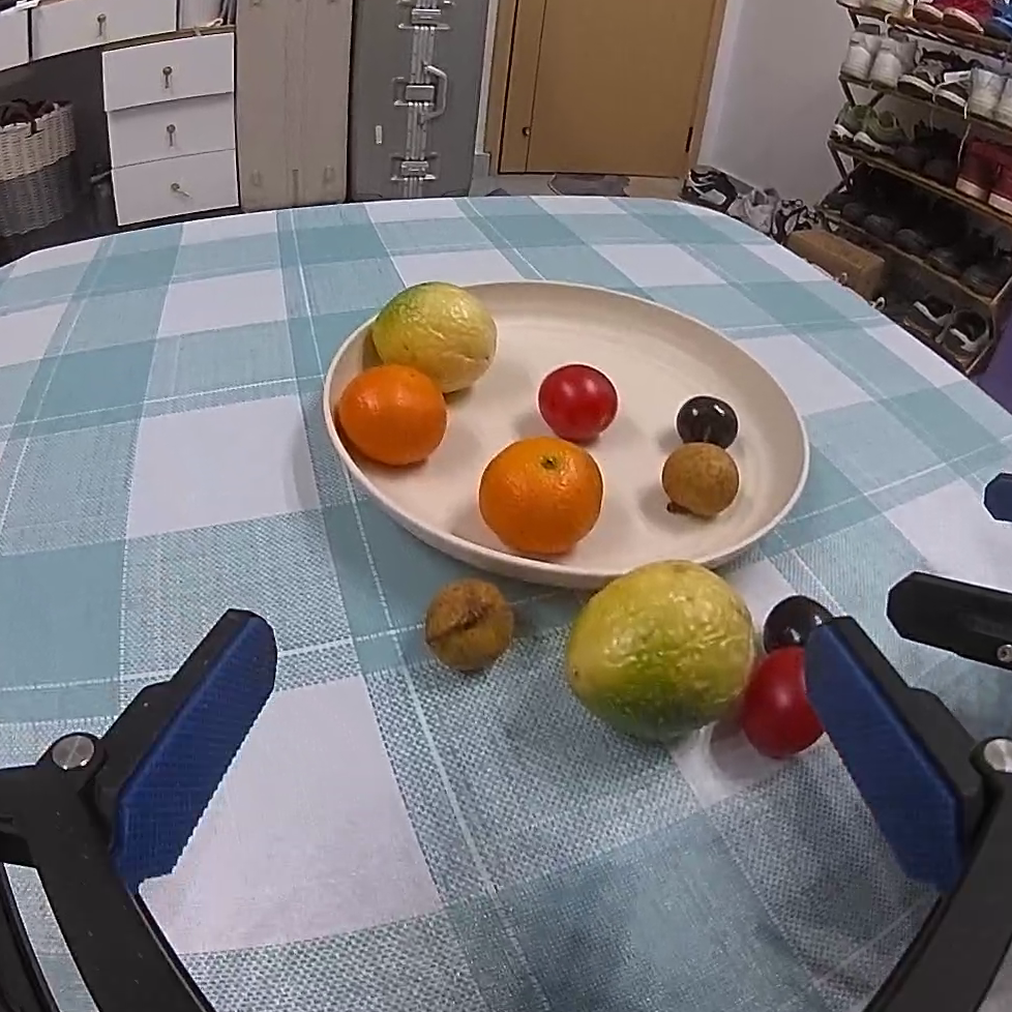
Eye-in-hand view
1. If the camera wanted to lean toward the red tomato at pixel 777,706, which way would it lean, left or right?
right
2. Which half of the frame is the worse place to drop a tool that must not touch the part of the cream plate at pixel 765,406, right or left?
right
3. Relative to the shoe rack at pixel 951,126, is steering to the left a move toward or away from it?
away from
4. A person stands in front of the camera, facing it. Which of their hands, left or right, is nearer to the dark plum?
left
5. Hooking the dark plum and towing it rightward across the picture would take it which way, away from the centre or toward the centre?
away from the centre
